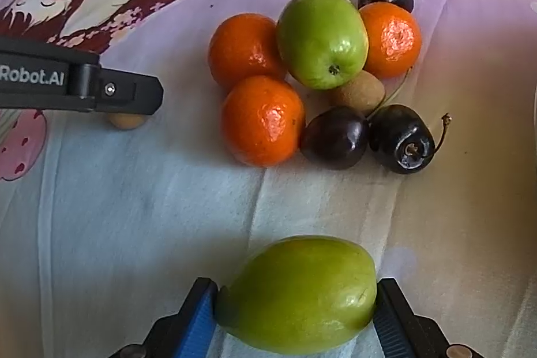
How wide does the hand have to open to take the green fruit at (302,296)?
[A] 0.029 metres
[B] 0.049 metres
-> B
